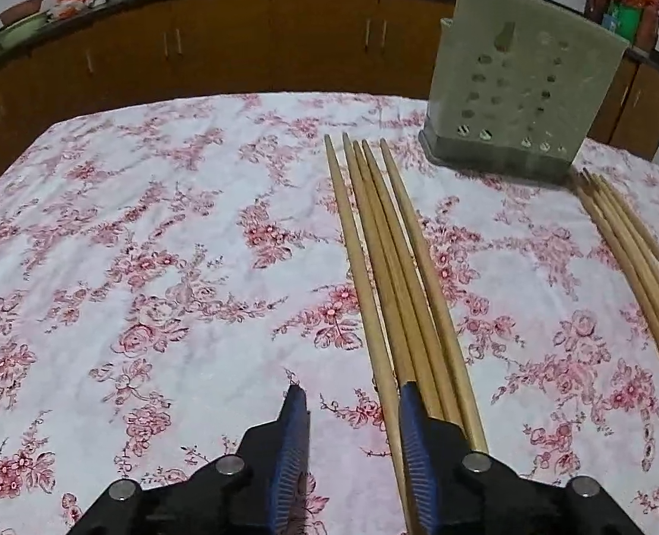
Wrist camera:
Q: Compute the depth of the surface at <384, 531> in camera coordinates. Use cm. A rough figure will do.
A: 10 cm.
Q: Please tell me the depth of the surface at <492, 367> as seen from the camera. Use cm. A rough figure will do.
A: 15 cm.
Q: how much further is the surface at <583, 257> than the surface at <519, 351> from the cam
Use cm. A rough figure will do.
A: 5 cm.
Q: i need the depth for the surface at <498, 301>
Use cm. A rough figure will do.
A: 17 cm.
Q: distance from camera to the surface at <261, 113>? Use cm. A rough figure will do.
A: 32 cm.
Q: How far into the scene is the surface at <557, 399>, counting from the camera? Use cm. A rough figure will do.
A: 13 cm.
